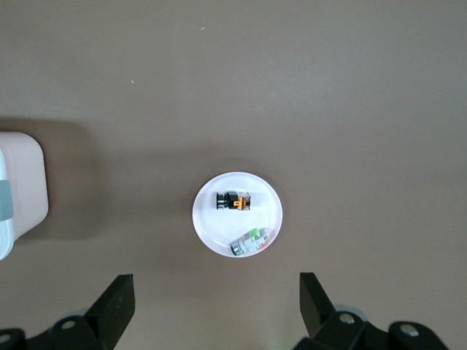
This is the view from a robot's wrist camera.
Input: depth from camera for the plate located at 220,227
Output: Close to 60.2 centimetres.
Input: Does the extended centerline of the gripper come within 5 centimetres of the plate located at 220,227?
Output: no
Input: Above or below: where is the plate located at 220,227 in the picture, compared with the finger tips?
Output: The plate located at 220,227 appears above the finger tips in the picture.
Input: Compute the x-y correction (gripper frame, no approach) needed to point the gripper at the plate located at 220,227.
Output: Shift 1.7 centimetres left and 10.1 centimetres down.
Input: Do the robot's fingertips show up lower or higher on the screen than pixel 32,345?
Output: The robot's fingertips are higher in the 2D image.
